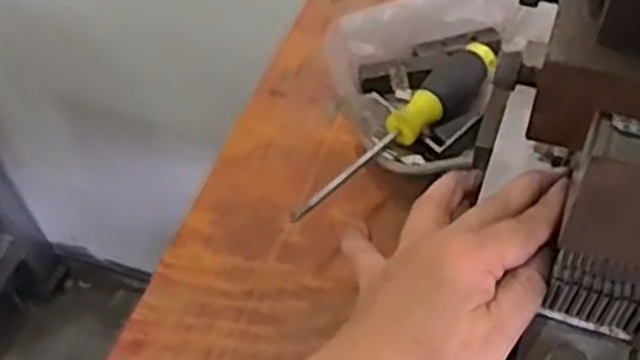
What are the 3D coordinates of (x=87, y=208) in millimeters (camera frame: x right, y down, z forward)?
(-365, 47, 1278)

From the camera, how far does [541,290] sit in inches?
12.88

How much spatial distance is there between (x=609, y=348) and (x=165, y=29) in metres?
0.819

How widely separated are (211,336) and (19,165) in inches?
32.22

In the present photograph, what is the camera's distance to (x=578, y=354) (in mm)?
327

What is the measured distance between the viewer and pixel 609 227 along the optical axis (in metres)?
0.283

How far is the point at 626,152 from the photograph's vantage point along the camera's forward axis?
261 mm

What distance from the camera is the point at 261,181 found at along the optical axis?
520 millimetres

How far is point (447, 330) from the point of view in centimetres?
29.7

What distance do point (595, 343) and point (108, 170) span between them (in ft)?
3.229

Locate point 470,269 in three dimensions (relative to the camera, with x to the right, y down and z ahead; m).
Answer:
(0.058, 0.035, 0.310)

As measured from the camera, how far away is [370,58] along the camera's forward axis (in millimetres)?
547

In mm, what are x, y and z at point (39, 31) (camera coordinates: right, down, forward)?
(-341, -179, 1017)

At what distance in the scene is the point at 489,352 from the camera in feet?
1.003

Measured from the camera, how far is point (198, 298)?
468 mm

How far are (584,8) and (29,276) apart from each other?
120.5 cm
